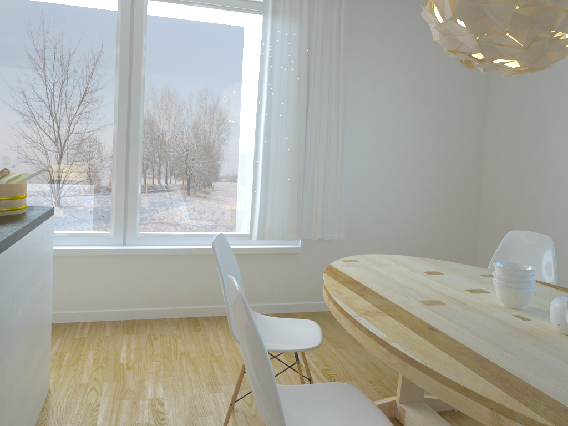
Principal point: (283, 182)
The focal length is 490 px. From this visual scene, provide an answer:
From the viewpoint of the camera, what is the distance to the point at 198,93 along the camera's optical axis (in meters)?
3.79

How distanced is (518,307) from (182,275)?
253cm

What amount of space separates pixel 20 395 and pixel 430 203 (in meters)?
3.40

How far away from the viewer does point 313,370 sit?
292cm

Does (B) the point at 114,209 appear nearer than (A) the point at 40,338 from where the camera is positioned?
No

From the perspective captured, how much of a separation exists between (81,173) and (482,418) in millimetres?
3177

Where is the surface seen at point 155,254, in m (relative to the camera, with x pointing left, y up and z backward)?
(0.97, -0.55, -3.68)

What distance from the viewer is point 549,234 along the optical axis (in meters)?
3.69

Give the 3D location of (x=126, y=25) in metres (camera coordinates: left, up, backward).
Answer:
(1.15, 1.14, -3.58)

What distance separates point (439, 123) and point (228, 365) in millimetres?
2691

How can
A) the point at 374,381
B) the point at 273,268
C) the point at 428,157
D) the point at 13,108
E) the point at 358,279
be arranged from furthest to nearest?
the point at 428,157 → the point at 273,268 → the point at 13,108 → the point at 374,381 → the point at 358,279

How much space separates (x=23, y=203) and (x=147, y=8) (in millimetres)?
1991

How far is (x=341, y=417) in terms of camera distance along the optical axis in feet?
5.05

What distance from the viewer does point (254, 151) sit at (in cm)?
381

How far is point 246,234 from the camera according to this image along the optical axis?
3.94 m

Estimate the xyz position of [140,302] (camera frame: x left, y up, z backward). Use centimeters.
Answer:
(108, -90, -367)

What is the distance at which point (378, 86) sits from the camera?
162 inches

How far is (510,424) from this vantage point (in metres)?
1.09

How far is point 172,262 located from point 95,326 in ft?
2.25

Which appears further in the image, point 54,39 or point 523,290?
point 54,39

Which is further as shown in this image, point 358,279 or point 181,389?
point 181,389

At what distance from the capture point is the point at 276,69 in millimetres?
3782

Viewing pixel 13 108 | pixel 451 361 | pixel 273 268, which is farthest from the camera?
pixel 273 268
